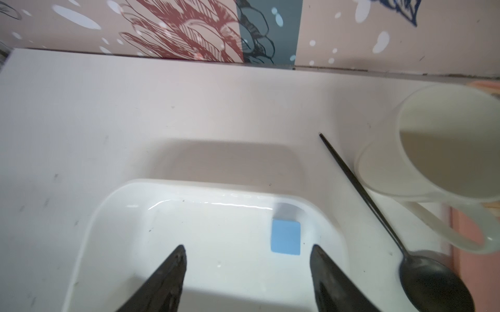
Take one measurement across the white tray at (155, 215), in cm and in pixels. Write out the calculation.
Physical span ≈ 24.3 cm
Edge pixels: (82, 245), (345, 245)
Span in the image = 345 - 82 = 263 px
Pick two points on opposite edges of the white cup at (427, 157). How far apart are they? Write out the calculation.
Physical span ≈ 11.4 cm
Edge pixels: (427, 87), (427, 224)
Span in the image = 224 - 87 = 137 px
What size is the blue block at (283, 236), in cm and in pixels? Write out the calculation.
Physical span ≈ 3.0 cm
Edge pixels: (271, 236), (300, 238)
Span in the image = √((300 - 271)² + (238 - 236)²) = 29 px
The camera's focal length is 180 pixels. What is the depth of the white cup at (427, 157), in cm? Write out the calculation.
Distance = focal length · physical span / span in the image = 180 · 11.4 / 137 = 15.0 cm
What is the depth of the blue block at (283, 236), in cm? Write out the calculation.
Distance = focal length · physical span / span in the image = 180 · 3.0 / 29 = 18.6 cm
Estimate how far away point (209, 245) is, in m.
0.215
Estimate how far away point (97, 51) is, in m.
0.352
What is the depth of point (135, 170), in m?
0.256
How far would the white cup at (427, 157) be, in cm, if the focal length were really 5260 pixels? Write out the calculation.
Distance = focal length · physical span / span in the image = 5260 · 11.4 / 137 = 437.7 cm
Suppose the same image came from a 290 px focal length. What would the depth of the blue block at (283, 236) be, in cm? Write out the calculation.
Distance = focal length · physical span / span in the image = 290 · 3.0 / 29 = 30.0 cm
